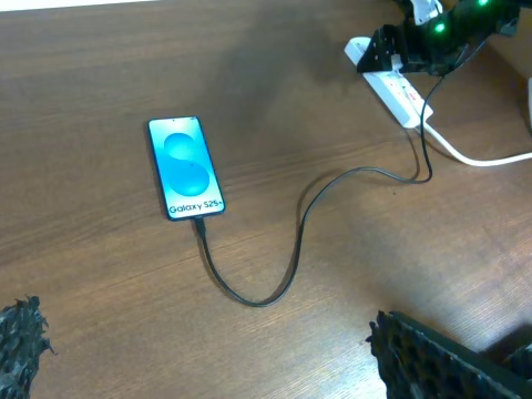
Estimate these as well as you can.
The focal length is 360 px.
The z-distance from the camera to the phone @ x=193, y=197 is 46.3 cm.
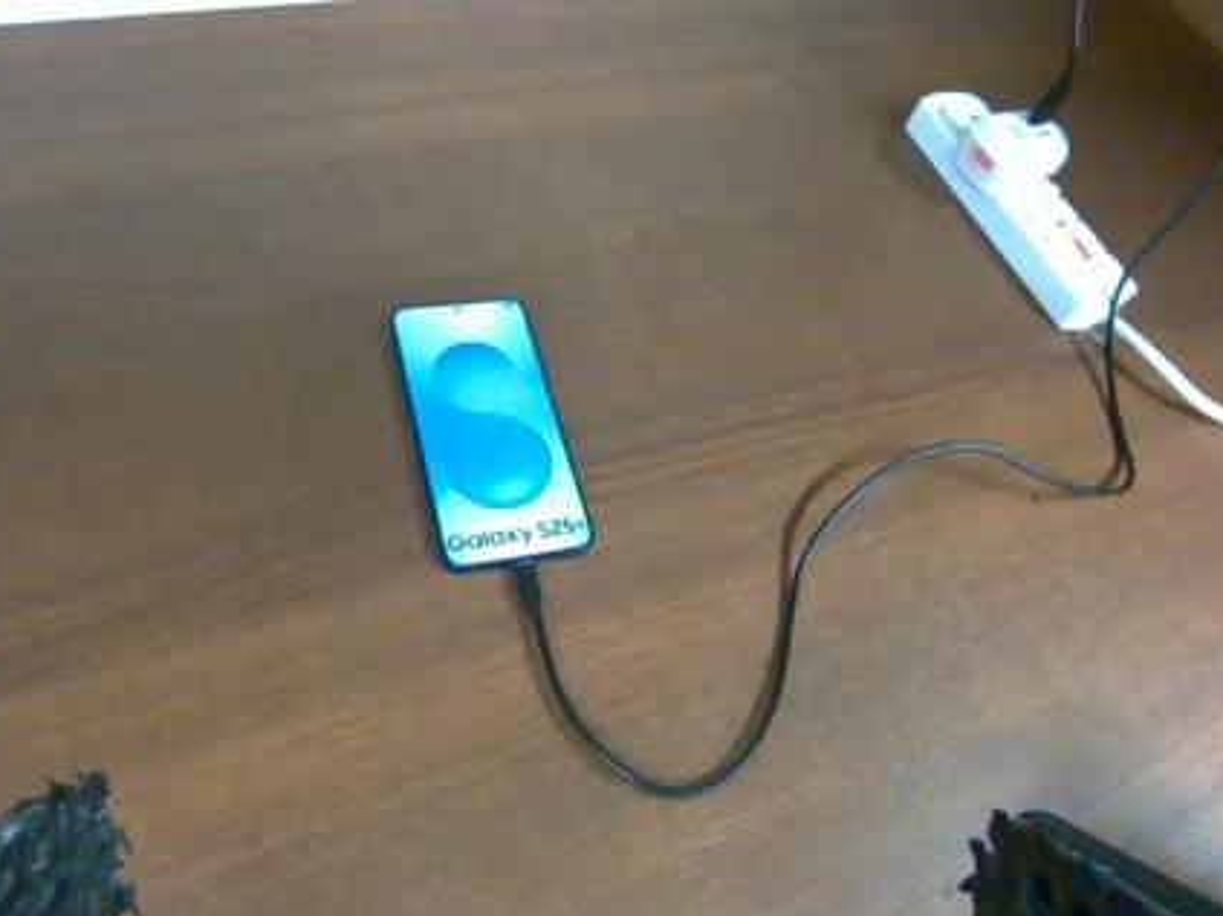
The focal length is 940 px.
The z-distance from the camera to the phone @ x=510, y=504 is 46.3 cm.
